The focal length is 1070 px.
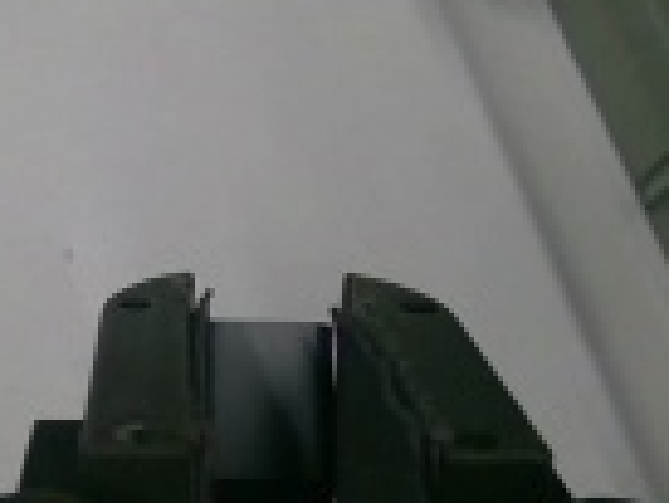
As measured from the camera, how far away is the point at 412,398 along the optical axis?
76mm

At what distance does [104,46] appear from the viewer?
0.18 metres

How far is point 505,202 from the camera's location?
0.604 ft

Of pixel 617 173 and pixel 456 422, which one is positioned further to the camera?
pixel 617 173

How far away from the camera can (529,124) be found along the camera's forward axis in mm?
190

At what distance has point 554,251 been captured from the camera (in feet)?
0.60

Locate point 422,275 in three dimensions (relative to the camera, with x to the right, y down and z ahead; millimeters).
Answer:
(13, 4, 177)

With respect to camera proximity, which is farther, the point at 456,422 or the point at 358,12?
the point at 358,12

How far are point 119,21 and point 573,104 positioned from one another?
0.262ft

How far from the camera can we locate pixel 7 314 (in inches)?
6.46

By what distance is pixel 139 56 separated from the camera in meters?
0.18

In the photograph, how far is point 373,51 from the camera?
0.19 m

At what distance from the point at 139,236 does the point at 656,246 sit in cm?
8.5

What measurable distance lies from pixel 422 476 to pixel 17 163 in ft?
0.40

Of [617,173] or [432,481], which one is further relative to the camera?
[617,173]

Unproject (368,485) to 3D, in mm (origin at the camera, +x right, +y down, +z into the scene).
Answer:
(2, 18, 82)

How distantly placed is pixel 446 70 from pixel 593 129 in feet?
0.09

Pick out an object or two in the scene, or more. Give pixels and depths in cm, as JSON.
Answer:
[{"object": "small dark block", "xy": [266, 407], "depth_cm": 9.1}]
